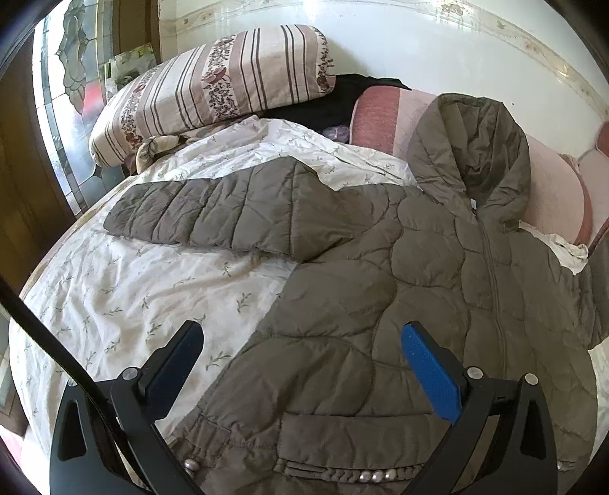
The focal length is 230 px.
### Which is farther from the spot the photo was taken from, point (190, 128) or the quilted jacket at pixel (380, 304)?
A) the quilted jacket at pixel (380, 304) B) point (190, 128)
B

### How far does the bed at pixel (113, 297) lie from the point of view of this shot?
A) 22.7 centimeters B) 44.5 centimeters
A

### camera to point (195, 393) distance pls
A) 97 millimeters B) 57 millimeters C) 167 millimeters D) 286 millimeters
C

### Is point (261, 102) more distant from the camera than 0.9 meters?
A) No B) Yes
A

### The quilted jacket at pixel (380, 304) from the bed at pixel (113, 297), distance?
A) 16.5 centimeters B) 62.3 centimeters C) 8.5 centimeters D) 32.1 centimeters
D

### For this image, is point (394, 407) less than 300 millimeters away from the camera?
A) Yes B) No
A

